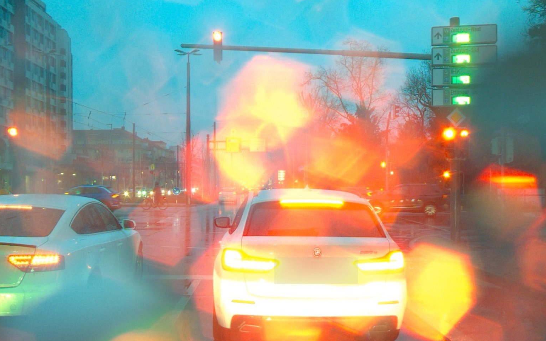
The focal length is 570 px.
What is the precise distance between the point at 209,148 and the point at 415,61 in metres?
54.0

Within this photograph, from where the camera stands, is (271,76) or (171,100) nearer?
(171,100)

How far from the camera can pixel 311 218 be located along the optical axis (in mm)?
4907

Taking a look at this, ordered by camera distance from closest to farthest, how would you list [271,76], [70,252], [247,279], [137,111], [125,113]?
[247,279], [70,252], [137,111], [125,113], [271,76]

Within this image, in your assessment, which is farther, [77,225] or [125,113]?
[125,113]

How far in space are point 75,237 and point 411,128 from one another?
1276 cm

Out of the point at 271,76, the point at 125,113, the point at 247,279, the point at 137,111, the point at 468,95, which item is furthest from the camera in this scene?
the point at 271,76

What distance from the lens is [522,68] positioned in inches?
625

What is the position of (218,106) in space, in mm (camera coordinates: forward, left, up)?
(68919, 6563, 7312)

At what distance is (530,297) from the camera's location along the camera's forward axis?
28.0 ft

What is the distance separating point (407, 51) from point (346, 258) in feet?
41.8

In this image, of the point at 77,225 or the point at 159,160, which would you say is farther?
the point at 159,160

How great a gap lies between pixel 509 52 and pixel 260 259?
44.3 ft

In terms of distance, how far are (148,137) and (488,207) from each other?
27.5 metres

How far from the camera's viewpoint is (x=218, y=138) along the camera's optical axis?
227 feet

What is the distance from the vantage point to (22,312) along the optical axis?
5.01 m

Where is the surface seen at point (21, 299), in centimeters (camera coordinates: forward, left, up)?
(495, 218, -106)

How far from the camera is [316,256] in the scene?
4848 millimetres

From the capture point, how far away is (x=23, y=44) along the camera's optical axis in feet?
59.7

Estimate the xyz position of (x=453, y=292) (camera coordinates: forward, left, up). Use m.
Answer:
(4.82, -1.53, -0.99)

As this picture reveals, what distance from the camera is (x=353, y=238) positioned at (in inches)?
194

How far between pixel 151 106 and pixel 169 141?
125 inches

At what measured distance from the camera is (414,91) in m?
16.6
